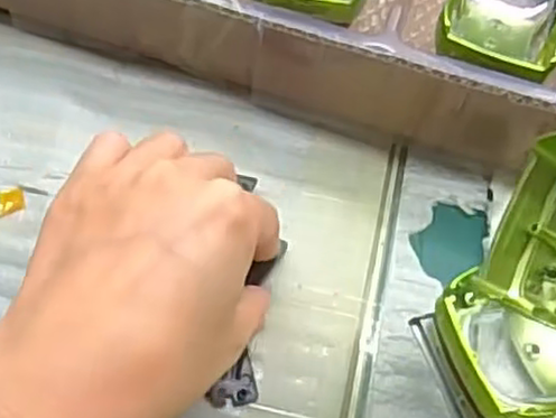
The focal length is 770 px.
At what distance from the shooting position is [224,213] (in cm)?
22.7

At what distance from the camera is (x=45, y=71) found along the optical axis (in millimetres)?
344

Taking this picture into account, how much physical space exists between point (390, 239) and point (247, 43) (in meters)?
0.101

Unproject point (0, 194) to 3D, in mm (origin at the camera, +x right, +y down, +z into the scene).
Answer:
(-116, -6, 319)

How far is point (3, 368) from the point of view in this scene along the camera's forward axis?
20.0 centimetres

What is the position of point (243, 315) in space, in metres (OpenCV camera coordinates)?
(-0.012, 0.035, 0.259)

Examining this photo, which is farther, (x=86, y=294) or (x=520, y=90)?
(x=520, y=90)

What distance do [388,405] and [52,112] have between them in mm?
185

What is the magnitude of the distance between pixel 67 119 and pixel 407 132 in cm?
14.8

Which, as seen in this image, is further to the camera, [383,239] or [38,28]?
[38,28]

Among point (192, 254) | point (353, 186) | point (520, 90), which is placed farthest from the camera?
point (353, 186)

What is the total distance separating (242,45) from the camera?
0.322m

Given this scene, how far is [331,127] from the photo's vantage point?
34.5 centimetres

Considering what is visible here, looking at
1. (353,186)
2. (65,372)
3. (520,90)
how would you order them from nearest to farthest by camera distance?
1. (65,372)
2. (520,90)
3. (353,186)

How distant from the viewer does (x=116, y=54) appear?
356 mm

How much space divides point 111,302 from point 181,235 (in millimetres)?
27

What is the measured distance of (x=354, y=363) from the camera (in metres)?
0.296

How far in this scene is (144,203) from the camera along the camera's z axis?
22.7 centimetres

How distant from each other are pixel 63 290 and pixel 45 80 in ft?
0.520

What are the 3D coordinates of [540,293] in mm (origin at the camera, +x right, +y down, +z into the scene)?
(77, 25, 233)

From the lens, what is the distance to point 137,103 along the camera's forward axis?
0.341 meters

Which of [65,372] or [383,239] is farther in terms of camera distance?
[383,239]

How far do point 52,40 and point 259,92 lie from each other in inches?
4.05
